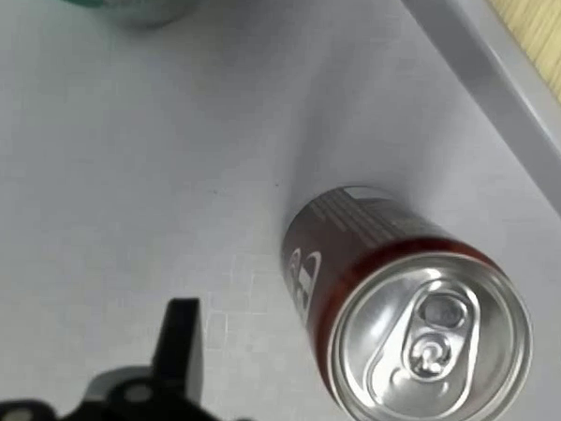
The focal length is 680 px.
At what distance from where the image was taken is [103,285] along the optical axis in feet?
0.882

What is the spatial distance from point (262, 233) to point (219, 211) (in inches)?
0.76

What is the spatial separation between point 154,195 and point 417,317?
12.8 cm

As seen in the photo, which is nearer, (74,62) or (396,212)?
(396,212)

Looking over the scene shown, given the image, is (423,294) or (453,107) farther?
(453,107)

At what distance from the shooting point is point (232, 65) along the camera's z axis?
25.9cm

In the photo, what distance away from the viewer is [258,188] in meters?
0.268

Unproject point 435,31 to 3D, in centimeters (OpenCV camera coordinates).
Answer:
(5.8, -6.6, 26.1)

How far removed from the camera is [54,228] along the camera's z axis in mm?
263

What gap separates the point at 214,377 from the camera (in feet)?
0.922

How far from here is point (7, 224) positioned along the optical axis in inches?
10.25

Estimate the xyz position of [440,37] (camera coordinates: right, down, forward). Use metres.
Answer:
(0.060, -0.064, 0.261)

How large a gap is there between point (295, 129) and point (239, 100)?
2.4 cm

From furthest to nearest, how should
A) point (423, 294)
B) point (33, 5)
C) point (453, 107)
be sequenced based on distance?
point (453, 107) → point (33, 5) → point (423, 294)

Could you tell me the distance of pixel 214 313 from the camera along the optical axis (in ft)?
0.905

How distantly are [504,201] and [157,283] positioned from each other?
143mm

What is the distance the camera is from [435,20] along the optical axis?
25.8 centimetres

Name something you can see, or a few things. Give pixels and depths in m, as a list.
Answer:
- dark red can (429, 347): 0.176 m
